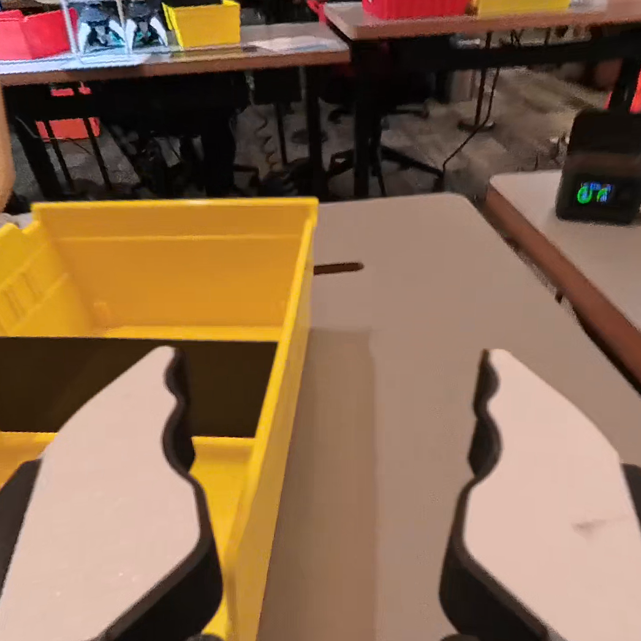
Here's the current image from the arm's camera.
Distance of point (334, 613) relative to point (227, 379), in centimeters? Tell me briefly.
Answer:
Roughly 13.2 cm.
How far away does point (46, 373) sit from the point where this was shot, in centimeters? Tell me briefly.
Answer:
It's 28.3 cm away.
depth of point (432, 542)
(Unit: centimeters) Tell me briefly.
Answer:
24.4 cm or so.
